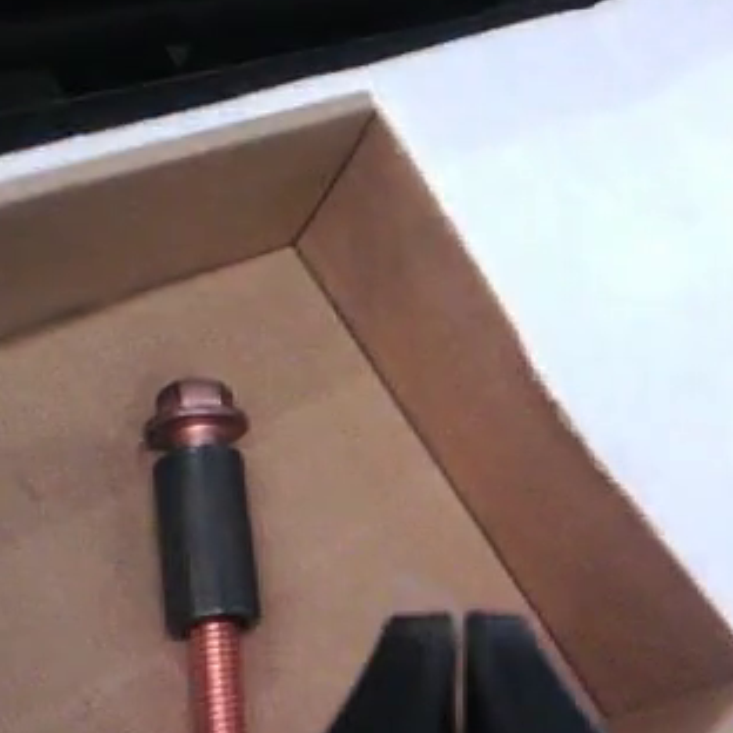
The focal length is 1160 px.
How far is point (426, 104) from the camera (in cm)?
32.1
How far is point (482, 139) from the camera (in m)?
0.327
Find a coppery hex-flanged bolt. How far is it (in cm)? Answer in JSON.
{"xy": [212, 604], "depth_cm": 21.1}
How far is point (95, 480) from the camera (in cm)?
22.6
